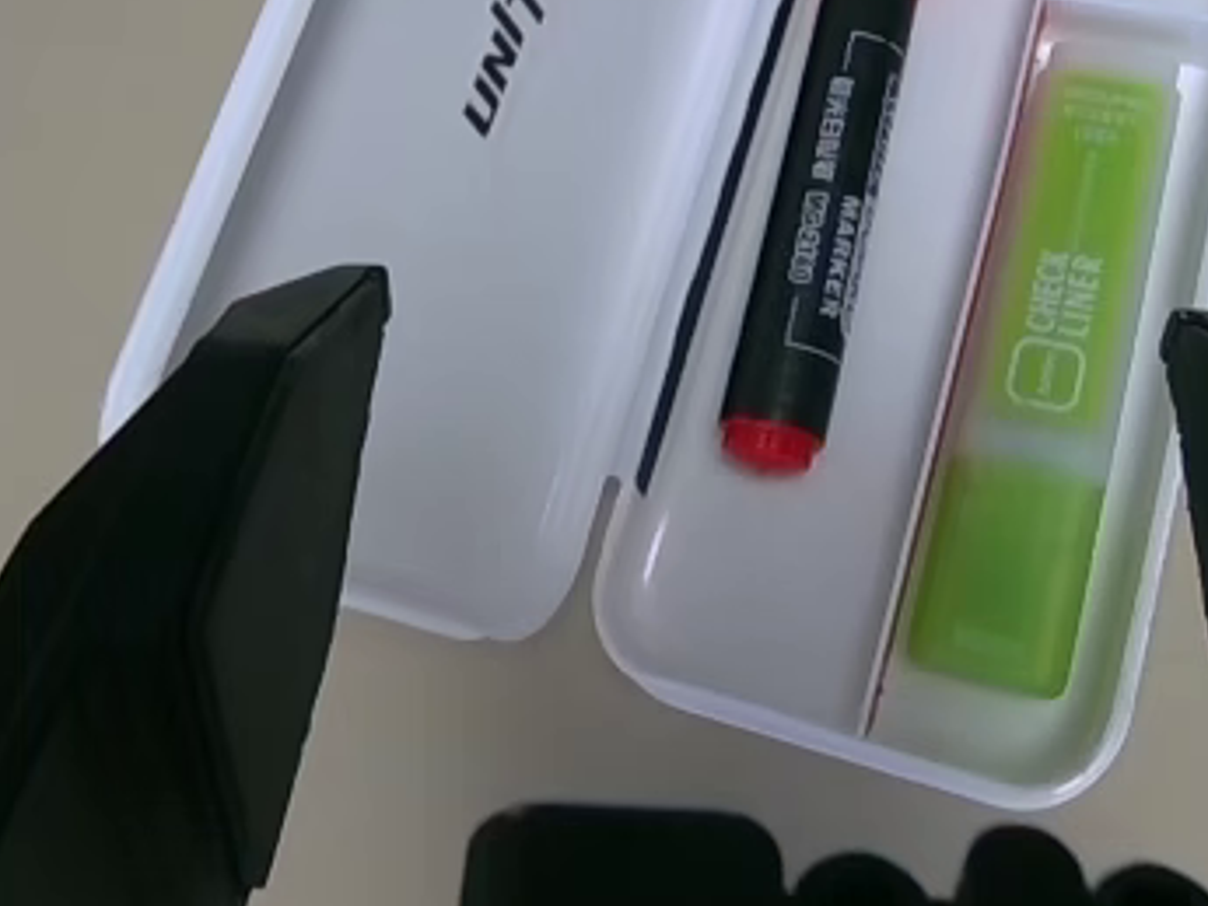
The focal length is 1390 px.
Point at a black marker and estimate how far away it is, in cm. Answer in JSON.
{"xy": [782, 383], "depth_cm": 23.3}
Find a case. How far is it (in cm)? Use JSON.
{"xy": [519, 71], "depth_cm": 22.4}
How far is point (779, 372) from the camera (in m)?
0.23
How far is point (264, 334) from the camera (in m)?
0.10
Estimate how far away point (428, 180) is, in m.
0.21
